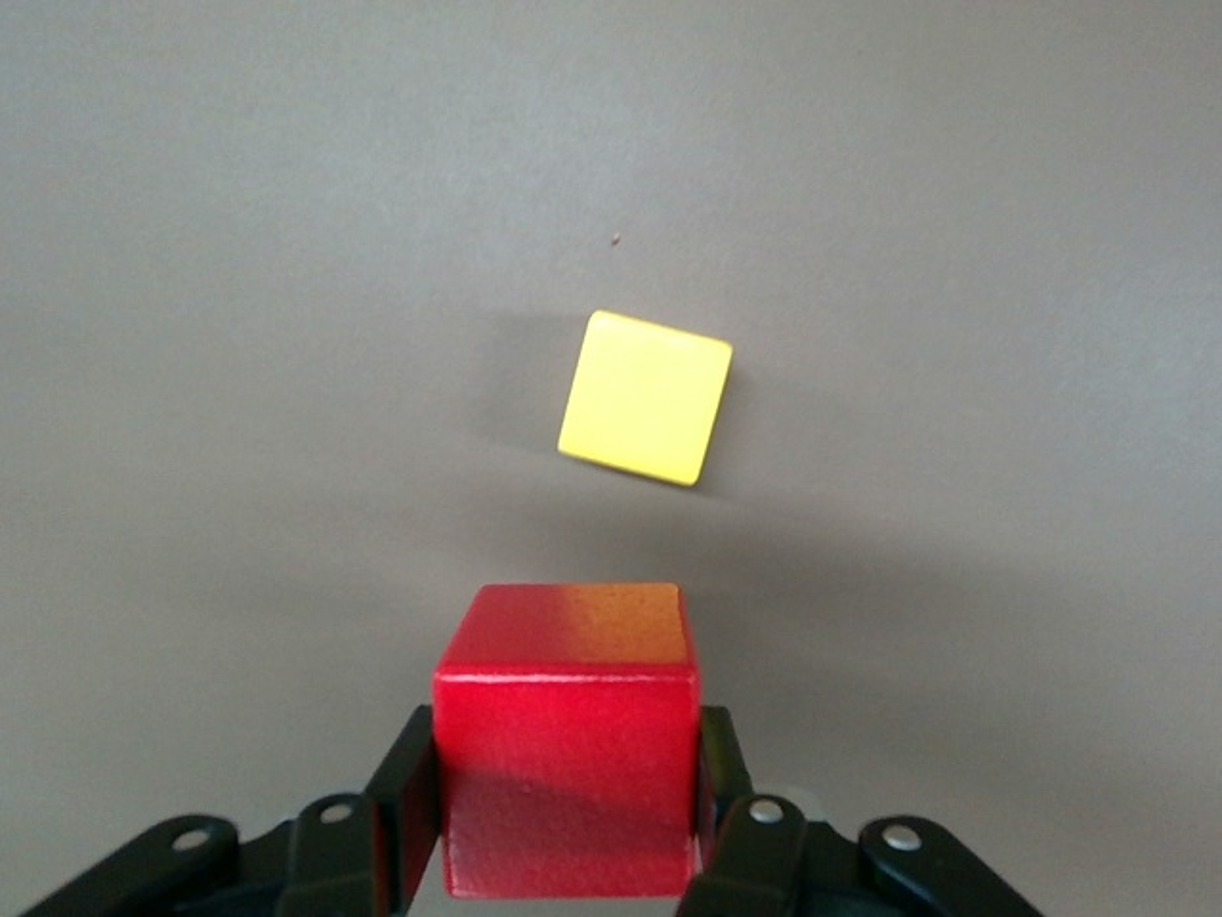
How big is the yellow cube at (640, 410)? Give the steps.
Physical size ≈ 5.0 cm
Edge pixels: (626, 468), (662, 328)
Apparent size = √((662 − 626)² + (468 − 328)²) = 145 px
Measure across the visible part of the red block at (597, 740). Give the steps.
Physical size ≈ 4.8 cm
Edge pixels: (436, 740), (697, 740)
Apparent size = 697 − 436 = 261 px
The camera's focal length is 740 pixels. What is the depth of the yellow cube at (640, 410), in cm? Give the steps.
Distance = focal length × physical size / apparent size = 740 × 5.0 / 145 = 25.5 cm
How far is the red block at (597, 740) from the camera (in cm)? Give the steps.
Distance = focal length × physical size / apparent size = 740 × 4.8 / 261 = 13.6 cm
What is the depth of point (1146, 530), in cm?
30.6
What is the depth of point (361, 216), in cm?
29.0
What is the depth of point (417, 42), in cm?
27.9
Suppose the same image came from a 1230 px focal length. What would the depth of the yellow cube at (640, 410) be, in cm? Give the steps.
Distance = focal length × physical size / apparent size = 1230 × 5.0 / 145 = 42.4 cm
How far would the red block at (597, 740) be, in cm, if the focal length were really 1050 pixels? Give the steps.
Distance = focal length × physical size / apparent size = 1050 × 4.8 / 261 = 19.3 cm
